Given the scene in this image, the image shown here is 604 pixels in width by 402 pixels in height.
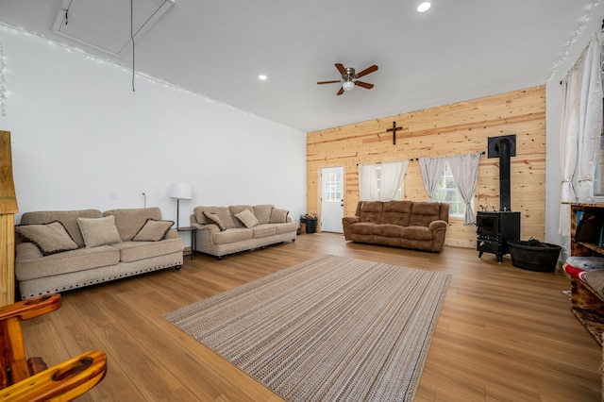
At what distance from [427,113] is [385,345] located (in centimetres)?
546

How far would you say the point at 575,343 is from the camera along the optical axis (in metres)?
1.85

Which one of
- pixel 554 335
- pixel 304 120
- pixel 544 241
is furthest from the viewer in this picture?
pixel 304 120

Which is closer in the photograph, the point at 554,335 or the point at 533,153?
the point at 554,335

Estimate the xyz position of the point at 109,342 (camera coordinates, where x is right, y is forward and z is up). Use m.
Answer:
(-1.49, 1.86, -1.09)

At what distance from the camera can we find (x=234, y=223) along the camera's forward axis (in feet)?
16.9

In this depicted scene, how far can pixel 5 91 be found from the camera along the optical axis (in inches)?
117

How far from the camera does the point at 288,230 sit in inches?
220

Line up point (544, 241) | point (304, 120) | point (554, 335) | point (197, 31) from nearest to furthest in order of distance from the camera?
point (554, 335) → point (197, 31) → point (544, 241) → point (304, 120)

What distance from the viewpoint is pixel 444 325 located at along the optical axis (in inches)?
84.0

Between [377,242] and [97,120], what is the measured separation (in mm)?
5479

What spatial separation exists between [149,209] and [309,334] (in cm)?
335

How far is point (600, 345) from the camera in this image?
1822 mm

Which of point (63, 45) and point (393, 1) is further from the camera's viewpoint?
point (63, 45)

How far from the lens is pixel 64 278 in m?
2.68

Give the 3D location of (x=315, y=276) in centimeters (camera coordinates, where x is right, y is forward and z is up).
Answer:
(19, 337, -105)

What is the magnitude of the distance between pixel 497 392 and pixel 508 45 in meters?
4.09

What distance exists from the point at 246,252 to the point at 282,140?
3603 mm

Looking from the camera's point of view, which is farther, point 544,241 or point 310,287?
point 544,241

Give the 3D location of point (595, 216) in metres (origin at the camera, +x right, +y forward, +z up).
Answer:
(2.61, 2.15, -0.14)

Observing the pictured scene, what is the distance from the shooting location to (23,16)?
2.79 metres

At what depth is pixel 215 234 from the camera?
4148mm

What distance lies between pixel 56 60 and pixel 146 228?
2.58m
